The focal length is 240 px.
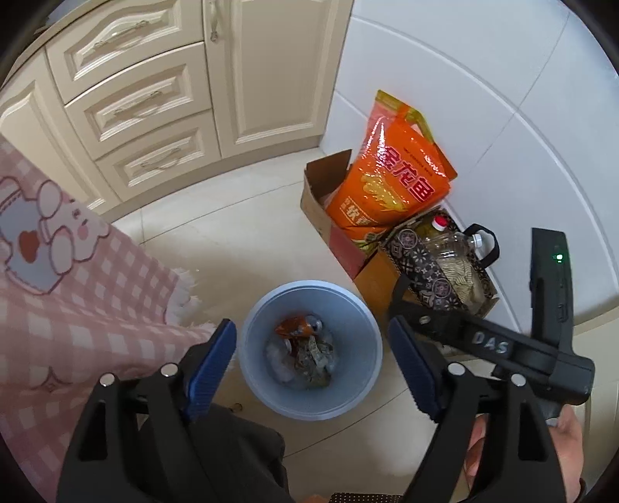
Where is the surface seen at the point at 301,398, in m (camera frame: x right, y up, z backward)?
(-0.022, -0.296, -0.447)

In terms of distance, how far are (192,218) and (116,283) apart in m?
0.65

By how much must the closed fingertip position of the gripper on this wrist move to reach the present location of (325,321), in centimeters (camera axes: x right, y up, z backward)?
(3.2, -11.7, -43.5)

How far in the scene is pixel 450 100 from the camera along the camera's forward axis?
0.36m

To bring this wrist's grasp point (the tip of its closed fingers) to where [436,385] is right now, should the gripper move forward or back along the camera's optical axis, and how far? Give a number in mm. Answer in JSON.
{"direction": "back", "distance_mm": 64}

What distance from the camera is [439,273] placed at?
41.8cm

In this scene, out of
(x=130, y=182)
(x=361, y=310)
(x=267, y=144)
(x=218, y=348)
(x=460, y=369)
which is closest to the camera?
(x=460, y=369)

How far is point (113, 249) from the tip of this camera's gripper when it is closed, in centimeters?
18.8

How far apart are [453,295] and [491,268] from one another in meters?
0.16

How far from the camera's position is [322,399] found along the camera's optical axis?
42.2 cm

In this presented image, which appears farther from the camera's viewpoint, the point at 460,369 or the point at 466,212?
the point at 466,212

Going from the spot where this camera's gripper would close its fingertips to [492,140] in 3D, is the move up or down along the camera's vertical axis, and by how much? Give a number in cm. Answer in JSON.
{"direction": "up", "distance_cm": 26.5}

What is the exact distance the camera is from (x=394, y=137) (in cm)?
50.0

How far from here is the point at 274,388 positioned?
44.4 cm

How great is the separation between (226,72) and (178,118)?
18.7cm

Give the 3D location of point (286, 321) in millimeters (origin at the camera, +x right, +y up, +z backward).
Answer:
(-62, -154, -574)

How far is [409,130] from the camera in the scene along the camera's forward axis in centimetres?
47.4

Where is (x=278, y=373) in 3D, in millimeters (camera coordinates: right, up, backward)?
(-83, -282, -538)

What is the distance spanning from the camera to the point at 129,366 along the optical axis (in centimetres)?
9.2

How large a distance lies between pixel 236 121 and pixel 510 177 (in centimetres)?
75.3

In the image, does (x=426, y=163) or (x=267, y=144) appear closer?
(x=426, y=163)

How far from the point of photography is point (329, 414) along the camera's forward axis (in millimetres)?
326

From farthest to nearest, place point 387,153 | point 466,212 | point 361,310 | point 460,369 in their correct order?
point 387,153
point 466,212
point 361,310
point 460,369

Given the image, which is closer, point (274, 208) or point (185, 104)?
point (185, 104)

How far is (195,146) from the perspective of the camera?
2.096ft

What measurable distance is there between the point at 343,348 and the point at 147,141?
791 mm

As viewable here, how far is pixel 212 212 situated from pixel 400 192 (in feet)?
1.97
